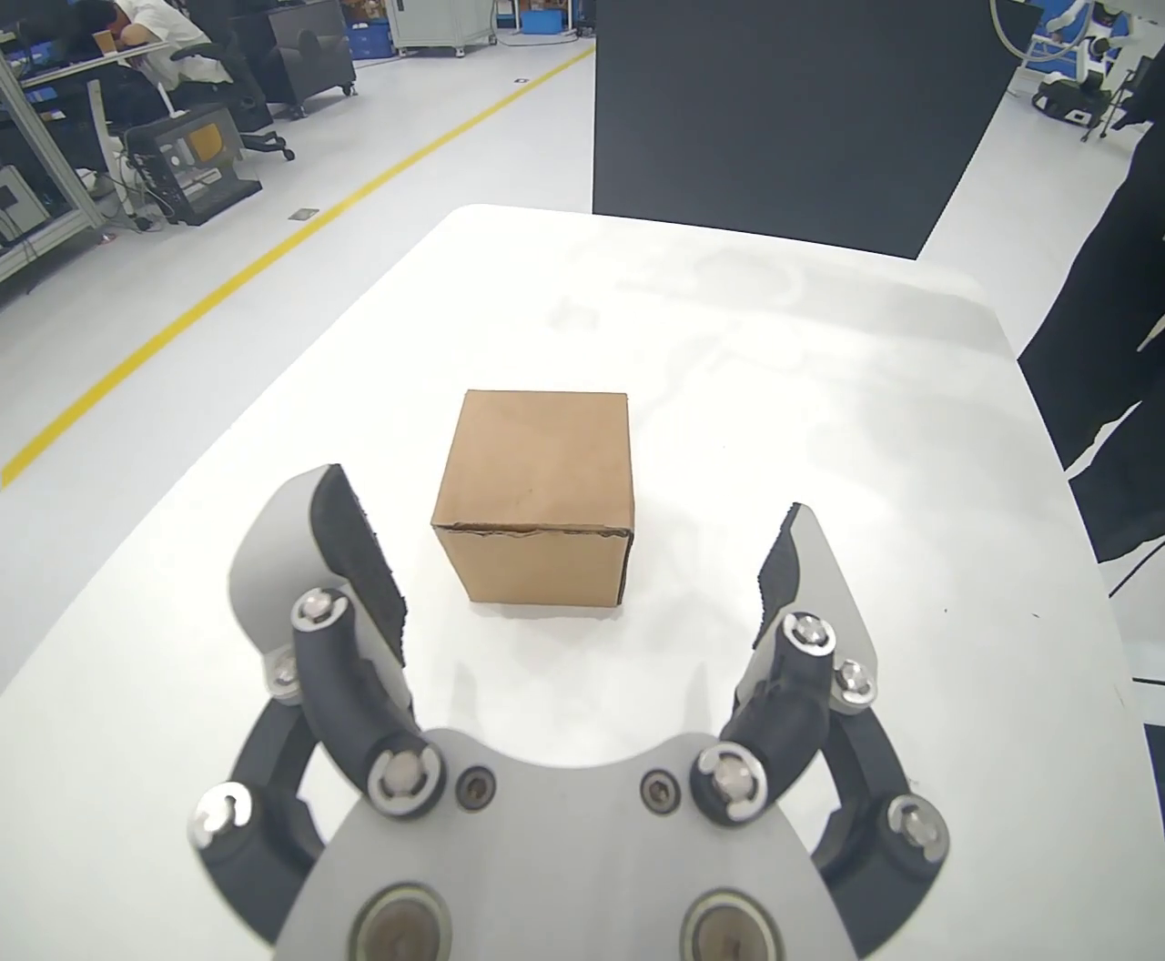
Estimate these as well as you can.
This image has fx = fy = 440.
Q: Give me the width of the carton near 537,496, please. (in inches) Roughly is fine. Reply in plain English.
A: I'd estimate 3 inches.
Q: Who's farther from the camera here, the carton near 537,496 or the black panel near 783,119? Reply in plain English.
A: I'd go with the black panel.
